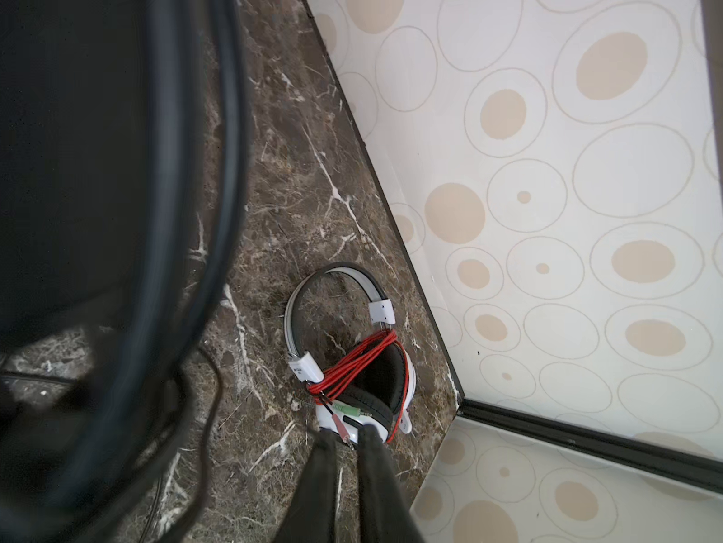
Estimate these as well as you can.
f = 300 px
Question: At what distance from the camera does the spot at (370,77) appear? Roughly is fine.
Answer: ~49cm

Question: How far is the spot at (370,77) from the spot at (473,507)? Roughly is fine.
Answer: ~72cm

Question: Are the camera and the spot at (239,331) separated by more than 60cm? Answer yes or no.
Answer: no

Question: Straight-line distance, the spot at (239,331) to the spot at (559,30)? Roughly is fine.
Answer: ~48cm

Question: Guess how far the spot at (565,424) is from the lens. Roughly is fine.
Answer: ~59cm

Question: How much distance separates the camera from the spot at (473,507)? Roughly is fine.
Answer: ~56cm

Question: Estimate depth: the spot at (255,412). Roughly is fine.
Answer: ~36cm

